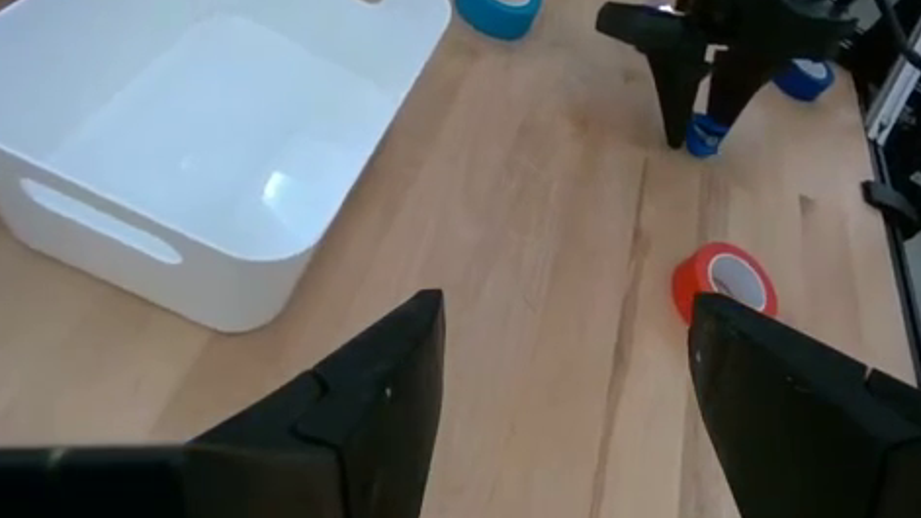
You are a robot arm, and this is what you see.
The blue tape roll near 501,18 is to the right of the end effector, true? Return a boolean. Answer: False
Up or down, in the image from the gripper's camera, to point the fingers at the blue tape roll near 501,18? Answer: Up
